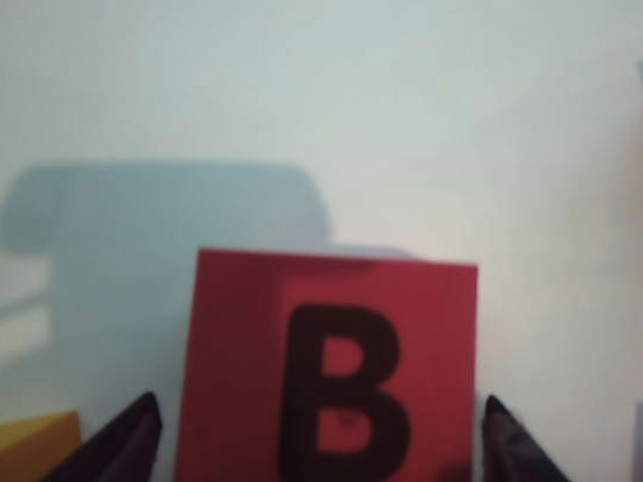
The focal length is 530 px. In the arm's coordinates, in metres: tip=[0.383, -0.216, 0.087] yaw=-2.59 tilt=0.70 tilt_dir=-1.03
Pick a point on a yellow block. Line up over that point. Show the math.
Yellow block: pixel (27, 447)
Going straight down, the gripper lands at: (319, 414)
Error right in the picture ≈ -0.064 m
Error up in the picture ≈ -0.013 m
Picture right, in the arm's axes = (cos(yaw), sin(yaw)) = (cos(-2.59), sin(-2.59)) = (-0.852, -0.524)
Picture up, in the arm's axes = (-sin(yaw), cos(yaw)) = (0.524, -0.852)
Move = error right × picture right + error up × picture up = -0.064 × (-0.852, -0.524) + (-0.013) × (0.524, -0.852) = (0.048, 0.045) m
Target = tip + move = (0.383, -0.216) + (0.048, 0.045) = (0.431, -0.171) m
Distance to move = √(0.048² + 0.045²) = 0.066 m
Lined up before the move (within 0.02 m)? 0.066 ≥ 0.02, so no
